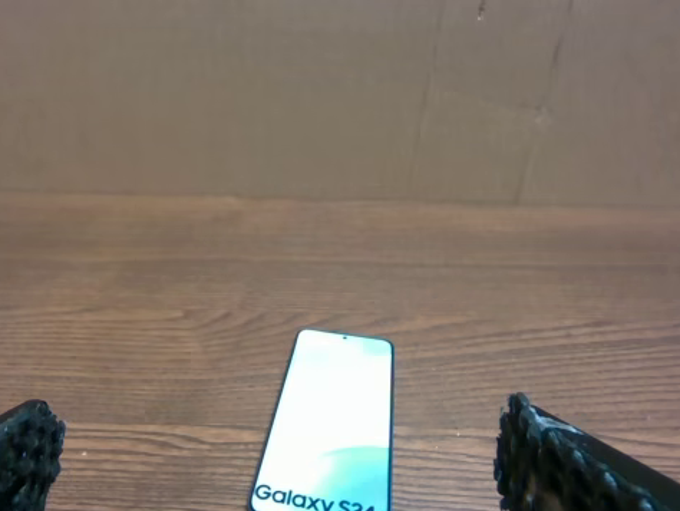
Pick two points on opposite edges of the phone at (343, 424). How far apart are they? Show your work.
Physical span ≈ 7.4 cm
Edges: (273, 423), (392, 425)
Span in the image = √((392 - 273)² + (425 - 423)²) = 119 px
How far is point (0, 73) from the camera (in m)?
0.551
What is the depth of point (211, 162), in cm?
60.1
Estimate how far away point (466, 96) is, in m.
0.559
